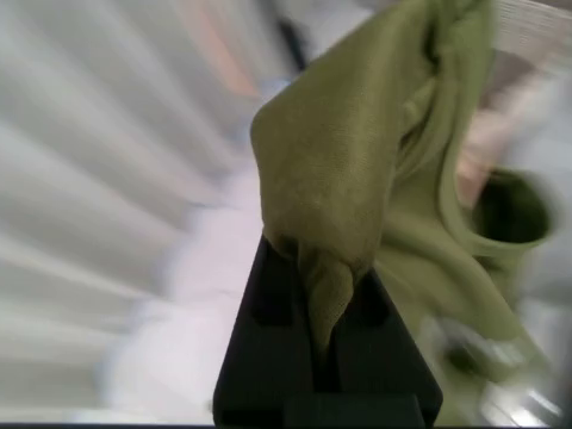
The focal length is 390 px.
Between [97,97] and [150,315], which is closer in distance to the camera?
[97,97]

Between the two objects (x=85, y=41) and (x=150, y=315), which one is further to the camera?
(x=150, y=315)

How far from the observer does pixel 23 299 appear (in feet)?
3.31

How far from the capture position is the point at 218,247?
144.2cm

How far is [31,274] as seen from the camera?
3.330 ft

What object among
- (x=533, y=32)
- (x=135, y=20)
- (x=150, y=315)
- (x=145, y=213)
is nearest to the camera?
(x=533, y=32)

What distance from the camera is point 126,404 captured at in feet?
4.24

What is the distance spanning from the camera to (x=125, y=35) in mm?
993

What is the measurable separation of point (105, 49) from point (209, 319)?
2.914 feet

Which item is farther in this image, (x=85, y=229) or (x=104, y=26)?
(x=85, y=229)

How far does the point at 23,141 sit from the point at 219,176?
685 millimetres

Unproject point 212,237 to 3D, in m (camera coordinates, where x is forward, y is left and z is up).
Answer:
(1.471, 0.280, -0.091)

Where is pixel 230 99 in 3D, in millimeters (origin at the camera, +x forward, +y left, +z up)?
(1405, 202, 419)

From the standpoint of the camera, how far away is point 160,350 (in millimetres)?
1336

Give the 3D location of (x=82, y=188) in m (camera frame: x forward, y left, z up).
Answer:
(1.047, 0.564, 0.071)

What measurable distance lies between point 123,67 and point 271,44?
0.62 metres

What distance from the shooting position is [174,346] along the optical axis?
1.32 m

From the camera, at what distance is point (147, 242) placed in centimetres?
131.1

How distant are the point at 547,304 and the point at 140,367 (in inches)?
49.96

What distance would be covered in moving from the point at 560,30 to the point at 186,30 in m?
0.95

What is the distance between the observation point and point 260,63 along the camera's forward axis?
4.800 feet

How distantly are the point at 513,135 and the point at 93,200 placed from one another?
1.08 metres

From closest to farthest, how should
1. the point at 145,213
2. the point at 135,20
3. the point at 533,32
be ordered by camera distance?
the point at 533,32
the point at 135,20
the point at 145,213
